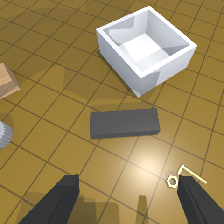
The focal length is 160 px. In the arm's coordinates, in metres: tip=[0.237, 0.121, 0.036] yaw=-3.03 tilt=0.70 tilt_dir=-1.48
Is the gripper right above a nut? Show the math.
Nut: pixel (174, 179)
Where the gripper would land if it went straight down: (127, 186)
Offset right in the image: about 0.058 m
Offset up in the image: about 0.008 m
Image right, in the arm's axes = (cos(yaw), sin(yaw)) = (cos(-3.03), sin(-3.03)) = (-0.994, -0.111)
Image up, in the arm's axes = (-sin(yaw), cos(yaw)) = (0.111, -0.994)
Move = offset right * image right + offset up * image up = 0.058 * (-0.994, -0.111) + 0.008 * (0.111, -0.994) = (-0.057, -0.014) m
New position = tip + move = (0.237, 0.121) + (-0.057, -0.014) = (0.180, 0.107) m
Distance to move = sqrt((-0.057)^2 + (-0.014)^2) = 0.059 m
Lined up (within 0.02 m)? 0.059 >= 0.02, so no
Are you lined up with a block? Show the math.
Block: pixel (124, 123)
Where the gripper would land if it went straight down: (127, 186)
Offset right in the image: about -0.006 m
Offset up in the image: about 0.075 m
Image right, in the arm's axes = (cos(yaw), sin(yaw)) = (cos(-3.03), sin(-3.03)) = (-0.994, -0.111)
Image up, in the arm's axes = (-sin(yaw), cos(yaw)) = (0.111, -0.994)
Move = offset right * image right + offset up * image up = -0.006 * (-0.994, -0.111) + 0.075 * (0.111, -0.994) = (0.014, -0.074) m
New position = tip + move = (0.237, 0.121) + (0.014, -0.074) = (0.251, 0.047) m
Distance to move = sqrt(0.014^2 + (-0.074)^2) = 0.075 m
Lined up (within 0.02 m)? 0.075 >= 0.02, so no
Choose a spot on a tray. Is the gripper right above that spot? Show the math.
Tray: pixel (144, 49)
Where the gripper would land if it went straight down: (127, 186)
Offset right in the image: about 0.026 m
Offset up in the image: about 0.227 m
Image right, in the arm's axes = (cos(yaw), sin(yaw)) = (cos(-3.03), sin(-3.03)) = (-0.994, -0.111)
Image up, in the arm's axes = (-sin(yaw), cos(yaw)) = (0.111, -0.994)
Move = offset right * image right + offset up * image up = 0.026 * (-0.994, -0.111) + 0.227 * (0.111, -0.994) = (-0.001, -0.229) m
New position = tip + move = (0.237, 0.121) + (-0.001, -0.229) = (0.236, -0.108) m
Distance to move = sqrt((-0.001)^2 + (-0.229)^2) = 0.229 m
Lined up (within 0.02 m)? 0.229 >= 0.02, so no
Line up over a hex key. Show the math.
Hex key: pixel (191, 172)
Where the gripper would land if it went straight down: (127, 186)
Offset right in the image: about 0.080 m
Offset up in the image: about 0.016 m
Image right, in the arm's axes = (cos(yaw), sin(yaw)) = (cos(-3.03), sin(-3.03)) = (-0.994, -0.111)
Image up, in the arm's axes = (-sin(yaw), cos(yaw)) = (0.111, -0.994)
Move = offset right * image right + offset up * image up = 0.080 * (-0.994, -0.111) + 0.016 * (0.111, -0.994) = (-0.078, -0.025) m
New position = tip + move = (0.237, 0.121) + (-0.078, -0.025) = (0.159, 0.096) m
Distance to move = sqrt((-0.078)^2 + (-0.025)^2) = 0.082 m
Lined up to begin with (within 0.02 m)? 0.082 >= 0.02, so no
